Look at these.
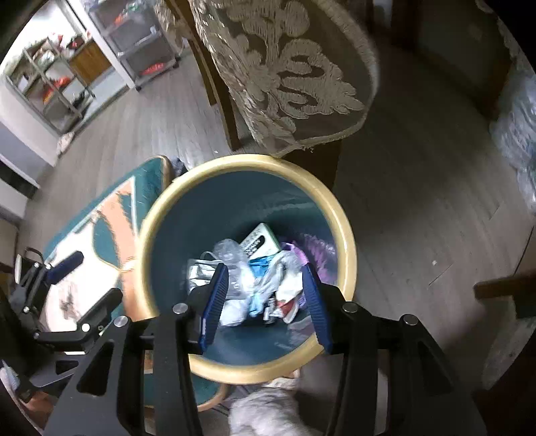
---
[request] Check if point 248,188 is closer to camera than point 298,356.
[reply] no
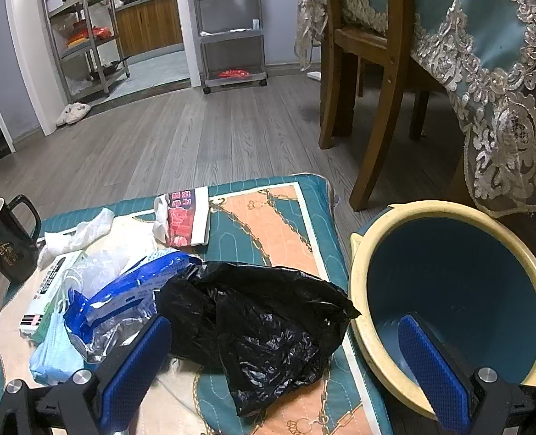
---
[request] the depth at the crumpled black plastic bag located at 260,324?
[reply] about 19.1 cm
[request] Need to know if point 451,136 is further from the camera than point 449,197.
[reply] yes
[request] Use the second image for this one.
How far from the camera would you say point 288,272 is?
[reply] about 18.5 cm
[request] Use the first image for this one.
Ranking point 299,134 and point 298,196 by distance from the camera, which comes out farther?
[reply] point 298,196
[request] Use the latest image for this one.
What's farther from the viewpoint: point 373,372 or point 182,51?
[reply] point 182,51
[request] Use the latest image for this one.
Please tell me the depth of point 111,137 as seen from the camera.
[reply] about 117.8 cm
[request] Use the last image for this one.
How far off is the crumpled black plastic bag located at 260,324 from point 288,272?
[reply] about 4.4 cm
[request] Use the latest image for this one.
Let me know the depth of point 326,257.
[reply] about 30.1 cm
